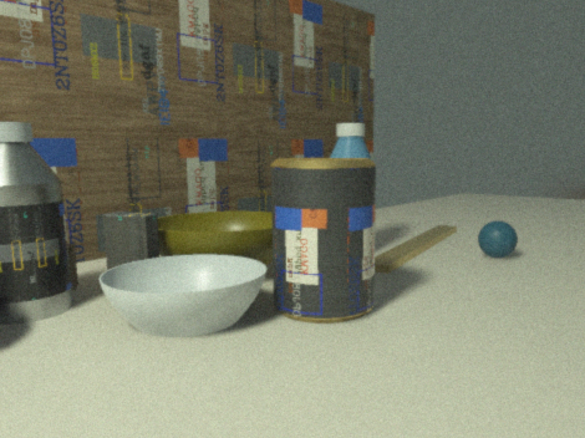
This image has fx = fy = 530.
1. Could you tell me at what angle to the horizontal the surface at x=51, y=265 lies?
90 deg
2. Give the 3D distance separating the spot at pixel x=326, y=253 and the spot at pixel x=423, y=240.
29.6 cm
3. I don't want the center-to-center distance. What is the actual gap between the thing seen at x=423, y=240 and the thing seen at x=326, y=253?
8.6 cm
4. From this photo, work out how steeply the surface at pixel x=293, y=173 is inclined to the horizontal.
89 deg
